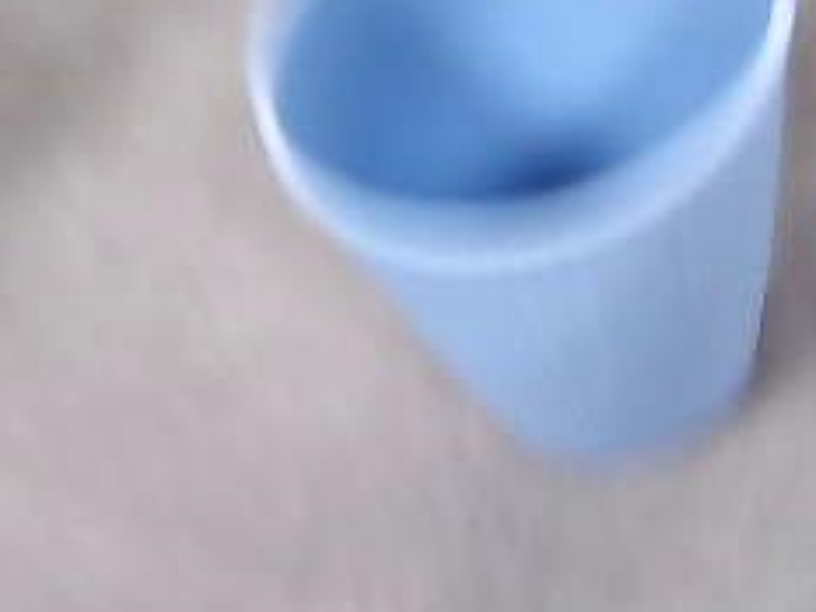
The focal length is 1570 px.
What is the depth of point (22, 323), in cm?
38.9
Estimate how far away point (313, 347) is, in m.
0.354
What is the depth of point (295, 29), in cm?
25.8
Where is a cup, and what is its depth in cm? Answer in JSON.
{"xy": [527, 19], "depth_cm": 27.8}
